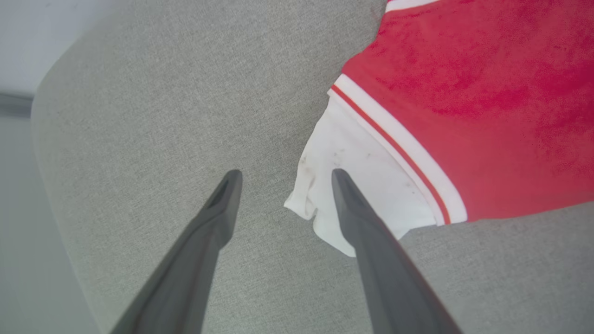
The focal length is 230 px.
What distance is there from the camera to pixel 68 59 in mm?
245

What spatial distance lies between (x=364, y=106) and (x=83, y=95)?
28.8 cm

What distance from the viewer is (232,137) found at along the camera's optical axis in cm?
19.8

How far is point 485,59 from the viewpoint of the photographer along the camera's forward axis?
0.153m

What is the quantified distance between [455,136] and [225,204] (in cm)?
15.1

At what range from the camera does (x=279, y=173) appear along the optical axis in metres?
0.191

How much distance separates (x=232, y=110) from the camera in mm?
198

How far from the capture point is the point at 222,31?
0.205 metres

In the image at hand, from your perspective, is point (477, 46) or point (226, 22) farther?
point (226, 22)

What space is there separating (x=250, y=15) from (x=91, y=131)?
0.659 ft

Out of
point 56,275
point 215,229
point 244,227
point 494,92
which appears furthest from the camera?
point 56,275

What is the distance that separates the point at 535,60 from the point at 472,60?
0.042 m

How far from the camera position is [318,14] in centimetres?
18.9

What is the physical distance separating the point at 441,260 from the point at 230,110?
0.213m

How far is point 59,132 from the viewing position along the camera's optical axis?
0.788ft

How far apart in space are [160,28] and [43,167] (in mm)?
210

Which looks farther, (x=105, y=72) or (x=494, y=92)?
(x=105, y=72)

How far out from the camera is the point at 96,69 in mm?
233

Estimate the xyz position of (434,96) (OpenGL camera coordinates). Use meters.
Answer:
(0.097, 0.043, -0.155)

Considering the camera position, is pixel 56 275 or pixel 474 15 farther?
pixel 56 275

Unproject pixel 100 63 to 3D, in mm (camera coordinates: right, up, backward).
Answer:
(-206, 101, -232)

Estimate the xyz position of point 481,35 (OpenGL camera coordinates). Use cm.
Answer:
(13.2, 8.7, -15.4)

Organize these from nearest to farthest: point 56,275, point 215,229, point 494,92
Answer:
point 215,229 < point 494,92 < point 56,275
